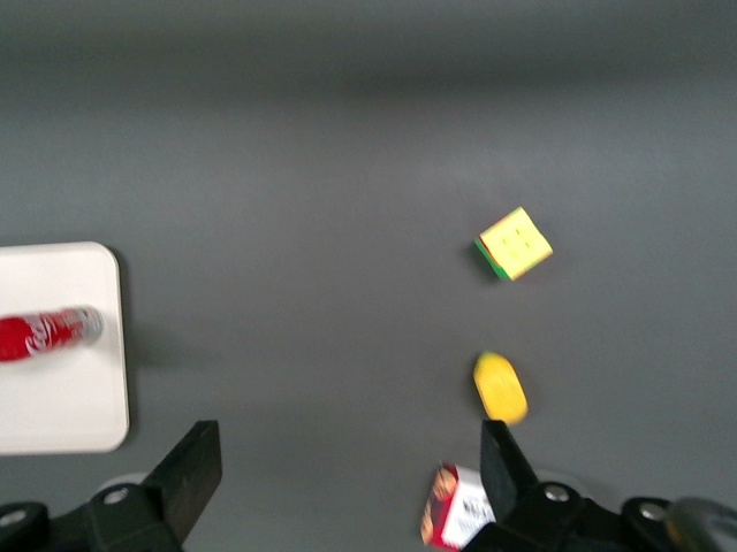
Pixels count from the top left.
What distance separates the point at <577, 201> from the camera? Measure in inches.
The camera is 21.1 inches from the point at <577, 201>.
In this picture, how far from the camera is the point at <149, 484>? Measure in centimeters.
It's roughly 10.6 centimeters from the lens.
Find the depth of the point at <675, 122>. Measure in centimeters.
Roughly 52.7 centimeters.
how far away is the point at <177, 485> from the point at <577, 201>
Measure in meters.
That's roughly 0.536 meters.
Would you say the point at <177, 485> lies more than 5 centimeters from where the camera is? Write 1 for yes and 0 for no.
1
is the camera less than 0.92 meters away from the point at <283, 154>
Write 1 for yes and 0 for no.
1
